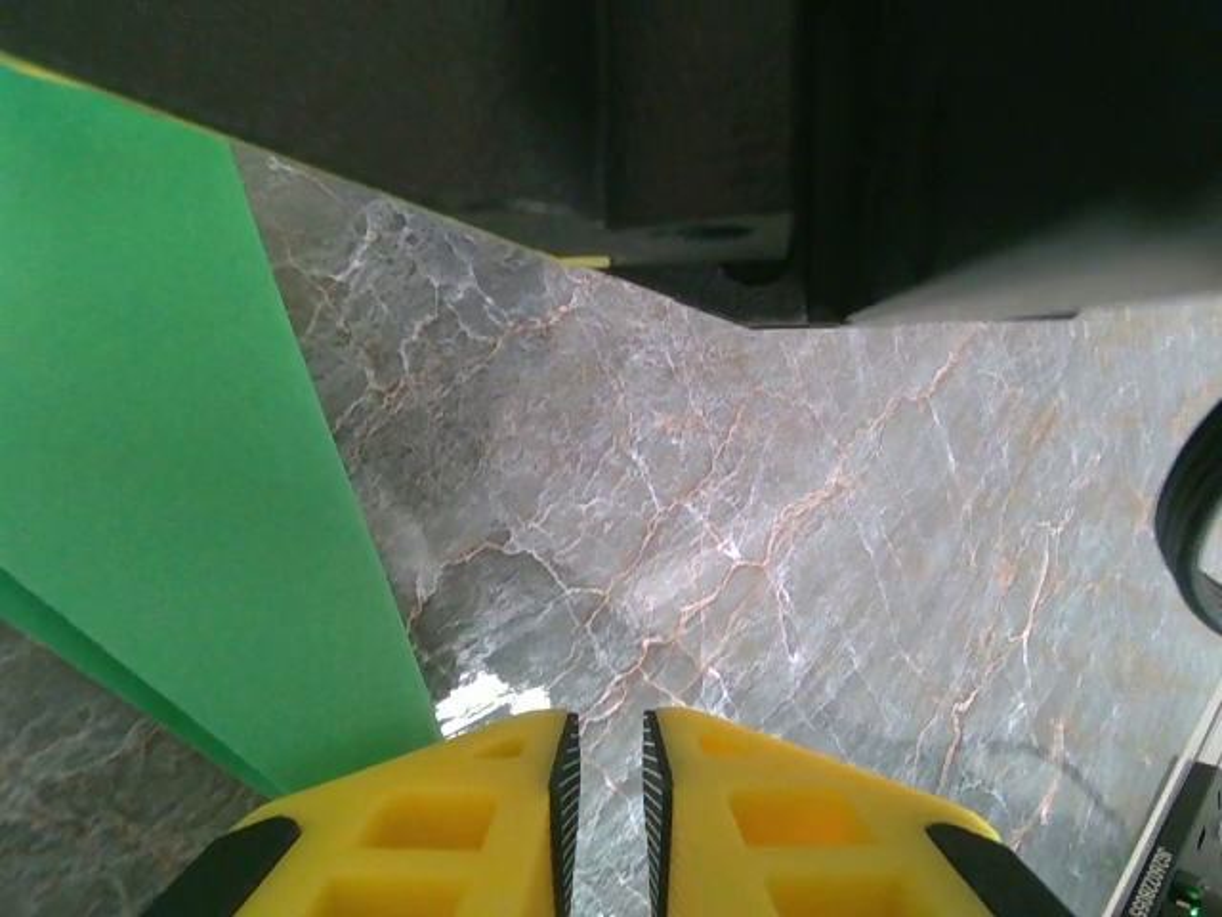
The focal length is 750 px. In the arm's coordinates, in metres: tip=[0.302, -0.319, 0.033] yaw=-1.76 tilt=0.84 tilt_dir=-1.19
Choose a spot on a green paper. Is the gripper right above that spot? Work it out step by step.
Green paper: pixel (188, 553)
Where the gripper would land: (509, 694)
Offset right in the image ~ -0.043 m
Offset up in the image ~ 0.026 m
Image right, in the arm's axes = (cos(yaw), sin(yaw)) = (cos(-1.76), sin(-1.76)) = (-0.188, -0.982)
Image up, in the arm's axes = (-sin(yaw), cos(yaw)) = (0.982, -0.188)
Move = offset right * image right + offset up * image up = -0.043 * (-0.188, -0.982) + 0.026 * (0.982, -0.188) = (0.034, 0.037) m
New position = tip + move = (0.302, -0.319) + (0.034, 0.037) = (0.336, -0.282) m
Length of the move = sqrt(0.034**2 + 0.037**2) = 0.050 m
Lined up (within 0.02 m)? 0.050 >= 0.02, so no
